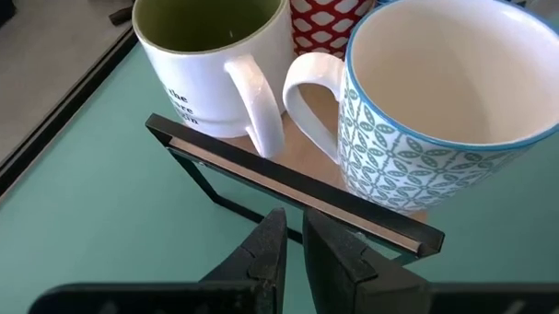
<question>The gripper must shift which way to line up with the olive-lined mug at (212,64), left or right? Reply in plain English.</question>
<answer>Horizontally, the olive-lined mug at (212,64) is offset from the gripper to the left.</answer>
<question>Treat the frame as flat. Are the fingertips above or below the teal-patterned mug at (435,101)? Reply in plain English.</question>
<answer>The fingertips appear below the teal-patterned mug at (435,101) in the frame.</answer>
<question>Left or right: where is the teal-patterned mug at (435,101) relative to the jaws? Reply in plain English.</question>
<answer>To line up with the teal-patterned mug at (435,101), the gripper must shift right.</answer>
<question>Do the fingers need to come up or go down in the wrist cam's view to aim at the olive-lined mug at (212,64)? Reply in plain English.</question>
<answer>Judging by the wrist camera, the tool tip reaches alignment with the olive-lined mug at (212,64) by moving up.</answer>
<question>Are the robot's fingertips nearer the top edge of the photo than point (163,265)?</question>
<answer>Yes.</answer>
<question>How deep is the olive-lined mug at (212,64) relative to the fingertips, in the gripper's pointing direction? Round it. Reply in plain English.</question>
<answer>Counting only the direction the gripper points, the olive-lined mug at (212,64) is ahead of the jaw tips by 0.08 metres.</answer>
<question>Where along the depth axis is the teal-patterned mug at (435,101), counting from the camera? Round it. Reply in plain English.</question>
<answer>The camera depth at the teal-patterned mug at (435,101) is 0.16 metres.</answer>
